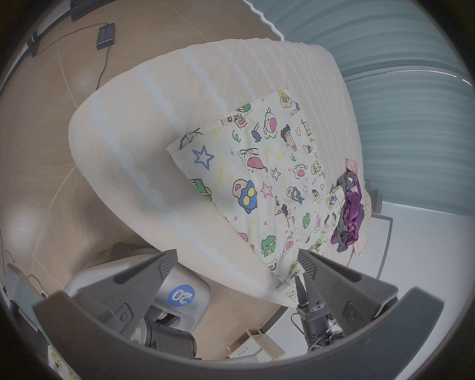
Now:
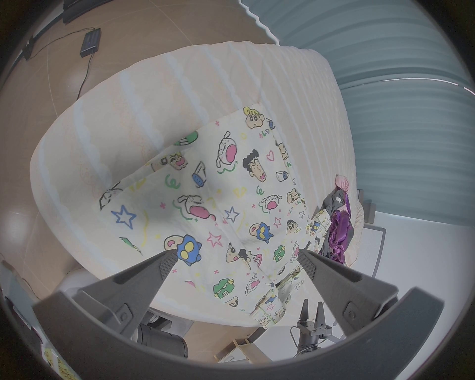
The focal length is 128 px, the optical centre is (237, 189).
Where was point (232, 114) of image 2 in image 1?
[270, 95]
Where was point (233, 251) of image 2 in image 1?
[278, 204]
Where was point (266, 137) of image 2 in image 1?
[294, 116]
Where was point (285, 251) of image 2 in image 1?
[310, 219]
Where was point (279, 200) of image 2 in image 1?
[305, 170]
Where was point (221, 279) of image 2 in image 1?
[267, 236]
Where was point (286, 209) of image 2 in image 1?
[311, 179]
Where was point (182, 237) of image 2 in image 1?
[246, 182]
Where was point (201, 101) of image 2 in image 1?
[249, 82]
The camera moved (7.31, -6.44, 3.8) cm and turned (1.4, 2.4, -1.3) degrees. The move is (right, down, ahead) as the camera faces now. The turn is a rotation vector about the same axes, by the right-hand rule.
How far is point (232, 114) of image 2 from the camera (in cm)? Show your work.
Match in image 1: (270, 95)
Lens distortion: too large to triangulate
Depth ~ 19.5 cm
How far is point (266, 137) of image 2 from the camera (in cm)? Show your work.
Match in image 1: (294, 116)
Lens distortion: too large to triangulate
Depth ~ 24.2 cm
